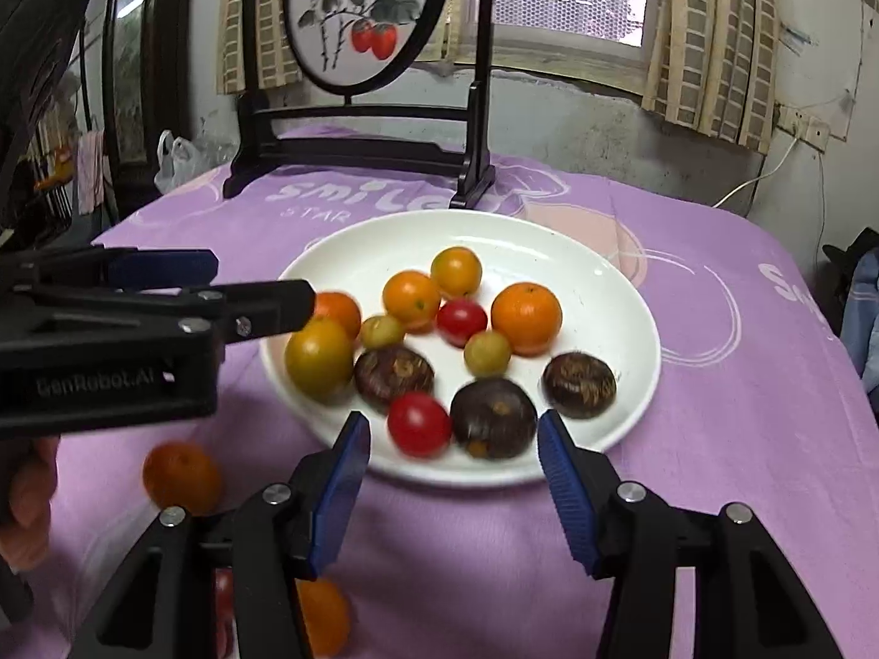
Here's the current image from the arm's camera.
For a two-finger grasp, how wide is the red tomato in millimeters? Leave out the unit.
28
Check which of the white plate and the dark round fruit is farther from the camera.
white plate
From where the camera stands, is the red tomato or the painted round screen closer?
red tomato
